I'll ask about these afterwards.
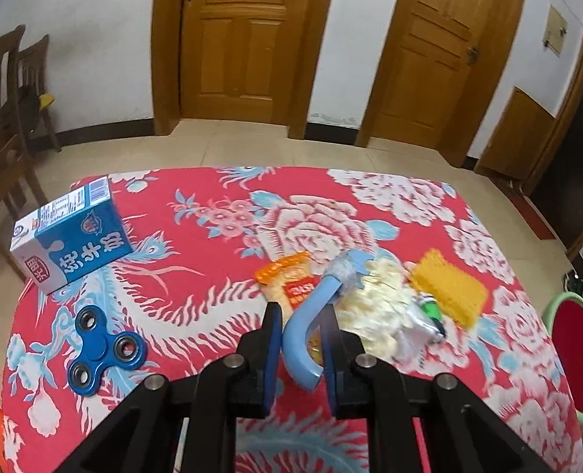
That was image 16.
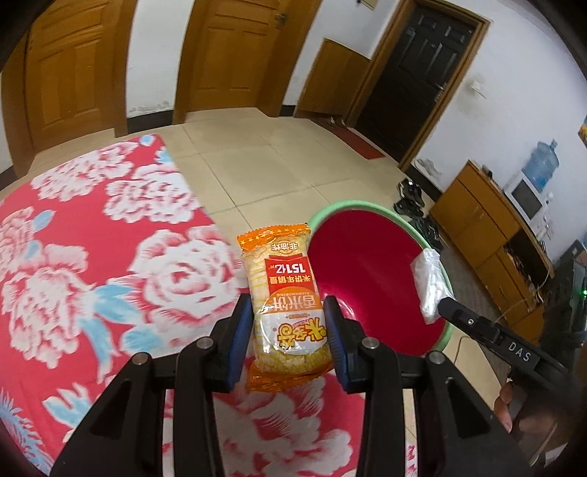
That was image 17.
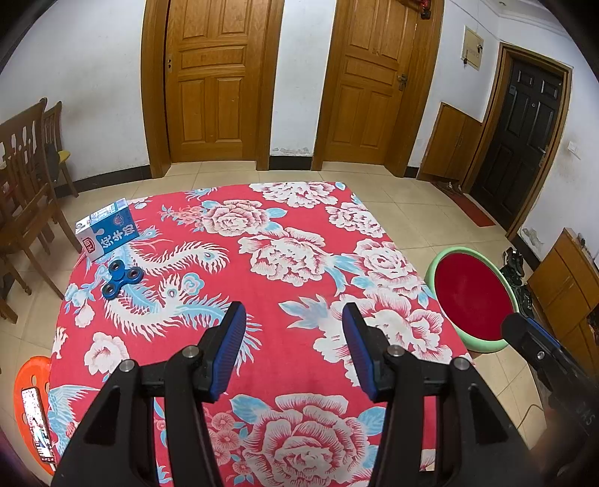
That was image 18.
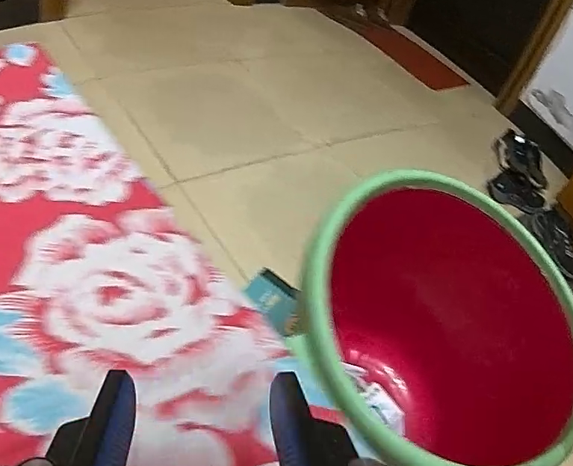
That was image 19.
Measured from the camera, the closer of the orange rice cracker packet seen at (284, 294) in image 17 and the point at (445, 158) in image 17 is the orange rice cracker packet seen at (284, 294) in image 17.
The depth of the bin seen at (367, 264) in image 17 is 0.42m.
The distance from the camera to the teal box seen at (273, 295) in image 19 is 0.56m.
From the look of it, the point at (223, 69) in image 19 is 1.47m from the camera.
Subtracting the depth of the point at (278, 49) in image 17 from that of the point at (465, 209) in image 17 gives -0.20m.
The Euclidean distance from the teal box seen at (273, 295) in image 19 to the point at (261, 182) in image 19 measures 0.62m.
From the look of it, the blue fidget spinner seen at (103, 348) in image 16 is 0.14m from the camera.
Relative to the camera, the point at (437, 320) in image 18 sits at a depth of 0.27m.
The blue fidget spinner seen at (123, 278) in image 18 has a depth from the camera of 0.26m.
